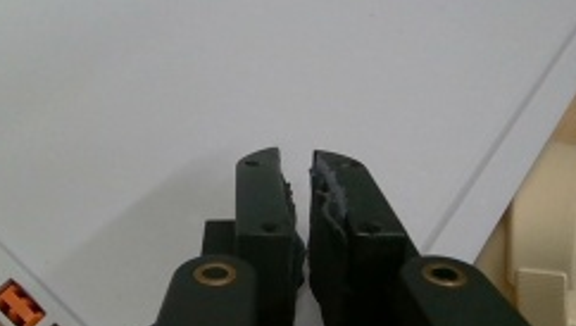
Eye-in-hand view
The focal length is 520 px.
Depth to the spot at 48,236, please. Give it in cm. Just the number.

9.9

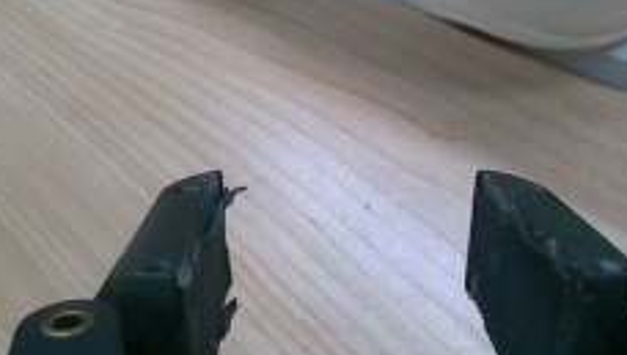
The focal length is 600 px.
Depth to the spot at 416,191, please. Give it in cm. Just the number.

18.2

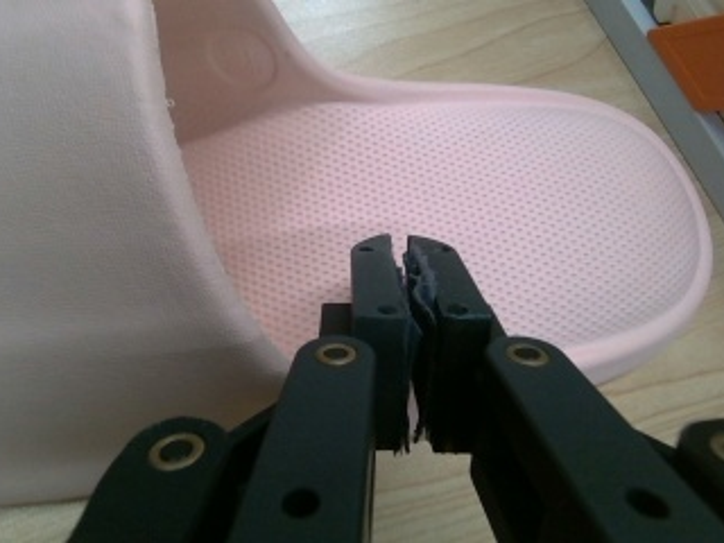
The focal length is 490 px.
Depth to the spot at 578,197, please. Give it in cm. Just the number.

13.1

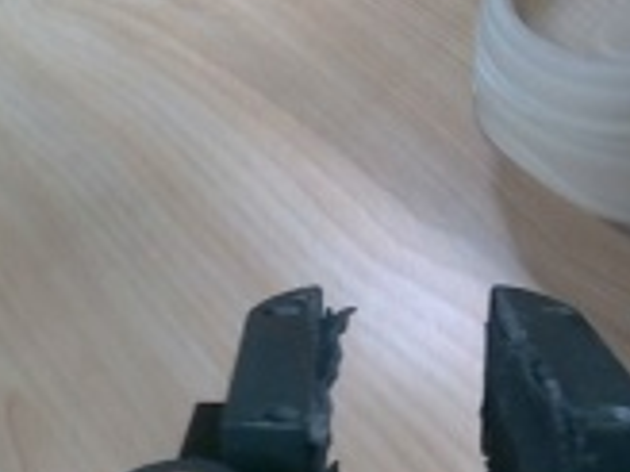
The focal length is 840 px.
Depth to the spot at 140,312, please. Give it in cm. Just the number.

25.4

